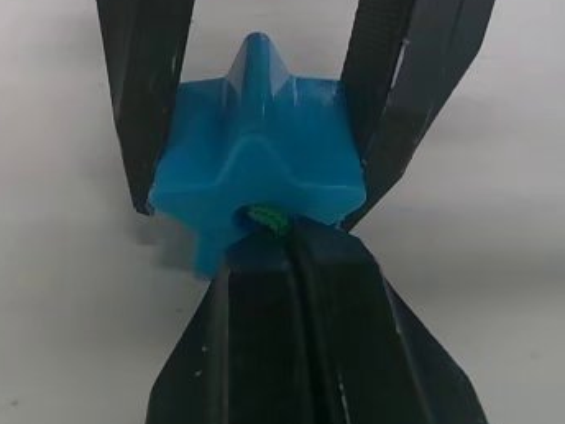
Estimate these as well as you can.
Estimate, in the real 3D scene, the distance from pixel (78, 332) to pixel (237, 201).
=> 0.035 metres
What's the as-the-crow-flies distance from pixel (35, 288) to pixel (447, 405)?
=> 0.073 metres
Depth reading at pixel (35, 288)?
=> 0.108 metres
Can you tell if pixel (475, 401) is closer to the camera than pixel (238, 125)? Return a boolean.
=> True
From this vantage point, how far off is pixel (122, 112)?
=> 0.095 metres
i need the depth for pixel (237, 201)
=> 0.097 metres
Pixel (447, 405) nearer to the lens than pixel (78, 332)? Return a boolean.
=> True
